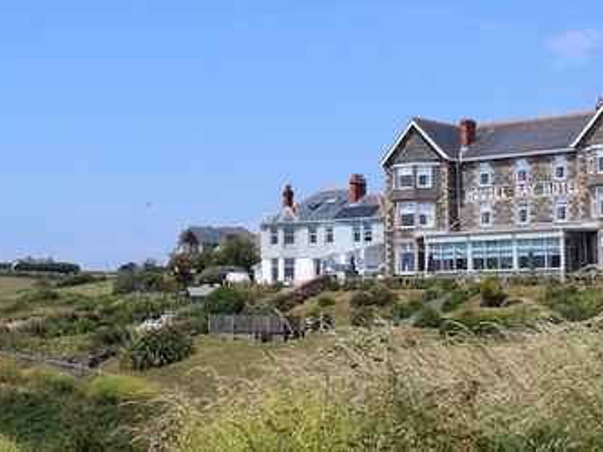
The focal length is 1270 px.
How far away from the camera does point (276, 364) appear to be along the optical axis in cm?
1319

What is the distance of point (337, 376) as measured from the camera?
11.2 metres

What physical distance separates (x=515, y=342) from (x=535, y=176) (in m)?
45.1

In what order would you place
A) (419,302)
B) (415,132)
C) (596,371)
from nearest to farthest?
1. (596,371)
2. (419,302)
3. (415,132)

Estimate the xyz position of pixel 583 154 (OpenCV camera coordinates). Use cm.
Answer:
(1182, -300, 5439)

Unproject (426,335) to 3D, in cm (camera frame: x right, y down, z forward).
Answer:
(133, 118, 1377)

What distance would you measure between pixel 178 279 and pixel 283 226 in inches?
256

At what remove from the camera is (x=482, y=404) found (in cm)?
997

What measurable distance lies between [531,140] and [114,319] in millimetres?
21956

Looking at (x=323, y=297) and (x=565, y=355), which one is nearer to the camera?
(x=565, y=355)

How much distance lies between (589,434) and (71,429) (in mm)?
14492

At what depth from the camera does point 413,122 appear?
58721 millimetres

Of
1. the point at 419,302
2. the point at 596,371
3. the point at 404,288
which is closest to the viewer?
the point at 596,371

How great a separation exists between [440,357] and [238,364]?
49.9ft

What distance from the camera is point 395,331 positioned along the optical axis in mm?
12042

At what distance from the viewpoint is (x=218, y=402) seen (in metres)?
13.0

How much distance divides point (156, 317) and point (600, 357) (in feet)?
115

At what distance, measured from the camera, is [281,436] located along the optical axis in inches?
421

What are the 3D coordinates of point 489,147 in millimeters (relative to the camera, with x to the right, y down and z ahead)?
(8494, -3566, 58343)

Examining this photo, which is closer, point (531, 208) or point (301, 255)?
point (531, 208)

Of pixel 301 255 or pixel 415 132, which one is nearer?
pixel 415 132

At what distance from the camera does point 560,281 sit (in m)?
46.5

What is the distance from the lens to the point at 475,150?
192ft
